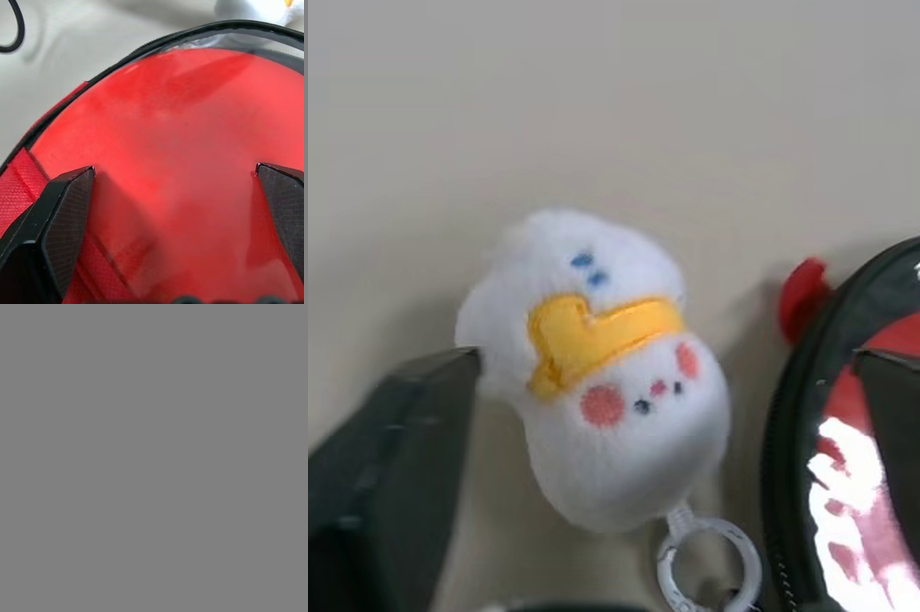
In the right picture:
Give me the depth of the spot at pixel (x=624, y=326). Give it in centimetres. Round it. 12 cm.
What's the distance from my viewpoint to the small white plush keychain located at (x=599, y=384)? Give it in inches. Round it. 5 in.
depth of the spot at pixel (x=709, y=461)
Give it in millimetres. 126 mm.
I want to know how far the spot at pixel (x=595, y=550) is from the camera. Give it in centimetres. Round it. 14 cm.
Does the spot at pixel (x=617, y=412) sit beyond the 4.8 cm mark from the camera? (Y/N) Y.
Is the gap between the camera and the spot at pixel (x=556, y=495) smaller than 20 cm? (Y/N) Y.
